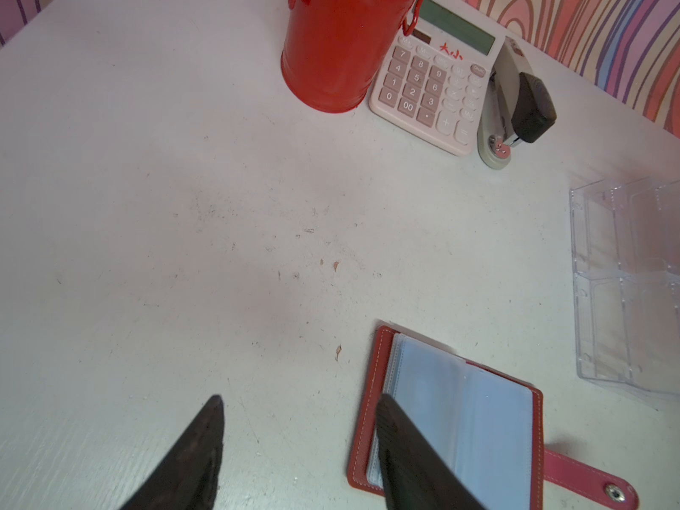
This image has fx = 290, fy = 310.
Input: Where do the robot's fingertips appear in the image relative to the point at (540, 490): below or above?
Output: Above.
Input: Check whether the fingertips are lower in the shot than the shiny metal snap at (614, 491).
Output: No.
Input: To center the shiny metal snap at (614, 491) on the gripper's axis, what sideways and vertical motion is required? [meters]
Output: 0.235 m right, 0.158 m down.
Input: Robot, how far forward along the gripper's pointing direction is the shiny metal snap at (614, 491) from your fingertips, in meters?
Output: 0.052 m.
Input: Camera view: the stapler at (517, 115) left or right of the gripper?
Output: Right.
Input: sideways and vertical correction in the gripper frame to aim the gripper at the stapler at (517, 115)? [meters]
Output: 0.214 m right, 0.072 m up.
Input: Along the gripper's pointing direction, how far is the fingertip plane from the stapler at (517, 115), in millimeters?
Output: 243 mm.
